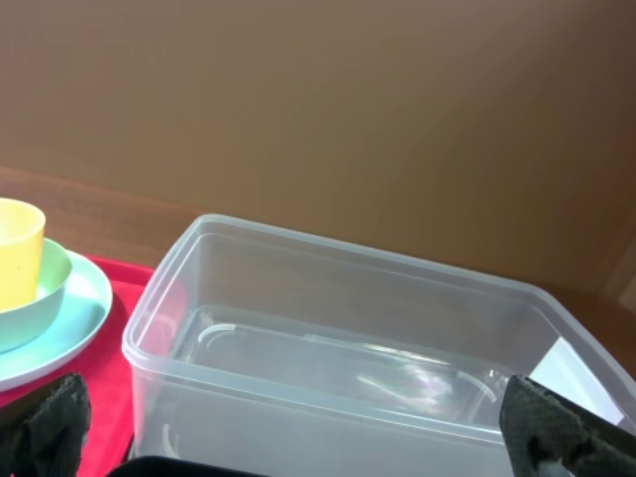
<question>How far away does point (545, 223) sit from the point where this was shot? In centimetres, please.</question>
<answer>roughly 62.5 cm</answer>
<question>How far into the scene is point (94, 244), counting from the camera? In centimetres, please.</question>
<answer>roughly 46.1 cm</answer>
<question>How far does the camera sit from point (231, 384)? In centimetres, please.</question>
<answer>roughly 20.3 cm</answer>
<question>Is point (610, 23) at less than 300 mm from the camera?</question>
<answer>no</answer>
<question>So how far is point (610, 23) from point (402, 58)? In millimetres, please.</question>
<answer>roughly 242 mm</answer>
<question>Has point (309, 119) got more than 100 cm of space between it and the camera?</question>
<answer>no</answer>
